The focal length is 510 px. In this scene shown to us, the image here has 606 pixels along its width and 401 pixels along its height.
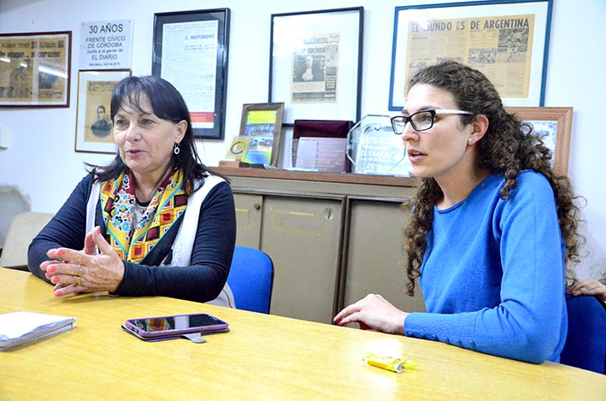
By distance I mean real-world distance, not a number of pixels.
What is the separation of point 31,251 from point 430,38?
2.29 m

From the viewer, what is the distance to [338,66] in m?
3.06

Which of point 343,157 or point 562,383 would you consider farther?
point 343,157

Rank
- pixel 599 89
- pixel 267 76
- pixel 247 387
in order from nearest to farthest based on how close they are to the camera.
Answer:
pixel 247 387 → pixel 599 89 → pixel 267 76

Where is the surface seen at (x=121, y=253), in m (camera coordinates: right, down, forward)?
(-0.55, 0.16, 1.55)

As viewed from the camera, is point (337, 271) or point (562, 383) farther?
point (337, 271)

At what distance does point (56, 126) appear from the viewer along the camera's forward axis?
12.7ft

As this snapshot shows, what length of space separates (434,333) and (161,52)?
305cm

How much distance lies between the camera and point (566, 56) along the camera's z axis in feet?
8.59

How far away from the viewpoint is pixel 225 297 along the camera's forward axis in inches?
60.9

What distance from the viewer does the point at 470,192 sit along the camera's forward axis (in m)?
1.31

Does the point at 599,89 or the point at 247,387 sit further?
the point at 599,89

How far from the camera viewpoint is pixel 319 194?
2.61 m

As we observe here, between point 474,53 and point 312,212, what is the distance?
1243 mm

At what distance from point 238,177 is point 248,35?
1.06 meters

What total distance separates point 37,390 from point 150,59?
3192 mm

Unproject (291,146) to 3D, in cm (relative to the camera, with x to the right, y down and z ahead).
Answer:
(-7, -33, 312)

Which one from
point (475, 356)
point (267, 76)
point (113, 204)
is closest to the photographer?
point (475, 356)

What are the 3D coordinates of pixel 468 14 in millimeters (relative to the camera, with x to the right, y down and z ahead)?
(902, -1009, 2783)

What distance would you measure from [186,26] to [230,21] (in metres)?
0.33

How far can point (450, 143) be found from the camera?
1.28m

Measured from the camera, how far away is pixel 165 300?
49.3 inches

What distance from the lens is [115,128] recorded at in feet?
5.49
